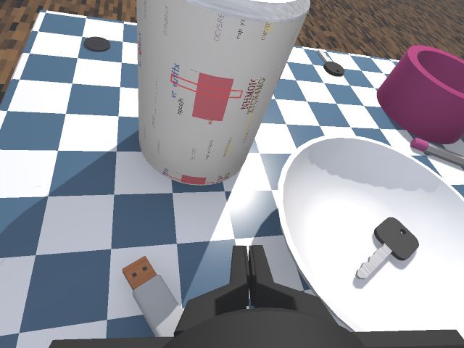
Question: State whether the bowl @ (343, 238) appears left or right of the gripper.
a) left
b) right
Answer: b

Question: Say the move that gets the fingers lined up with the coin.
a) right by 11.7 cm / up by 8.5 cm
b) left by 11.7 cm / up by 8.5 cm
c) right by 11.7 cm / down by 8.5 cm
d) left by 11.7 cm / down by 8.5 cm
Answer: b

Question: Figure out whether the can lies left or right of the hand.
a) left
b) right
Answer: a

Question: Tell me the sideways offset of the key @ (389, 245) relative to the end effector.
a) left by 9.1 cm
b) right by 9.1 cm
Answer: b

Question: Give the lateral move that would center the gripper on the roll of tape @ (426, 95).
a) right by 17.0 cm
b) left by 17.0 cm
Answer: a

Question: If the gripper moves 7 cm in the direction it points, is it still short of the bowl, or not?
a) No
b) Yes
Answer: a

